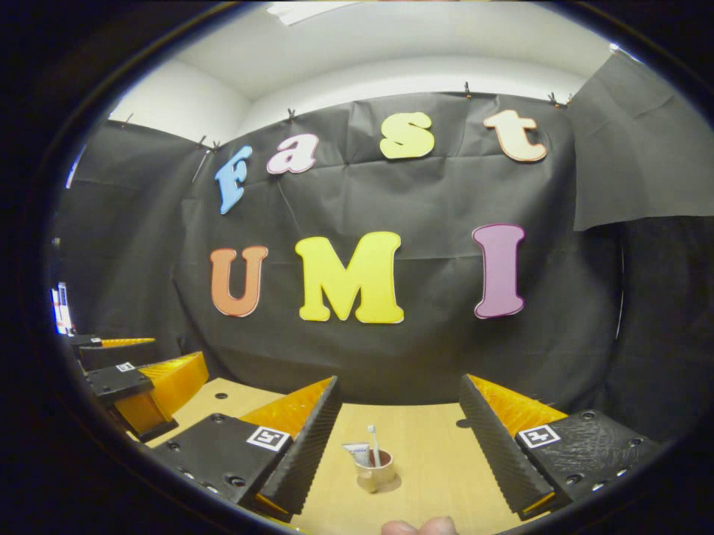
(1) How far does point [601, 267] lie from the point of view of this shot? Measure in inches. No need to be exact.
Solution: Approximately 18 inches.
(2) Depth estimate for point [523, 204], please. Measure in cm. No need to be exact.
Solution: Approximately 56 centimetres.
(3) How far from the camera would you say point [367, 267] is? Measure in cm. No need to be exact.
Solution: Approximately 71 centimetres.
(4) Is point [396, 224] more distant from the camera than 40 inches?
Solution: No.
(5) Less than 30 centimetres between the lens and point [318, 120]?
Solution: No.
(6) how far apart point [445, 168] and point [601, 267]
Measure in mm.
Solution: Approximately 594 millimetres.
